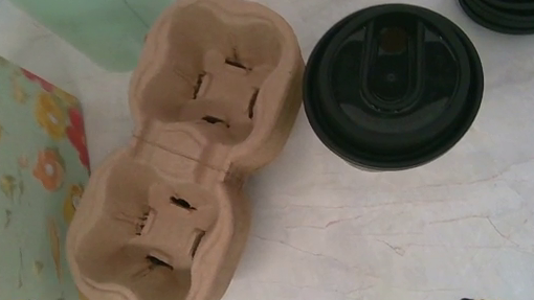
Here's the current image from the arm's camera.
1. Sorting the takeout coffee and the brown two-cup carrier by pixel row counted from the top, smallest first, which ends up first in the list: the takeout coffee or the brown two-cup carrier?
the takeout coffee
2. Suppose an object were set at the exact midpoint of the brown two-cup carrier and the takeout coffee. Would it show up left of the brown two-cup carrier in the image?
no
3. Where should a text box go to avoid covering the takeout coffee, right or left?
left
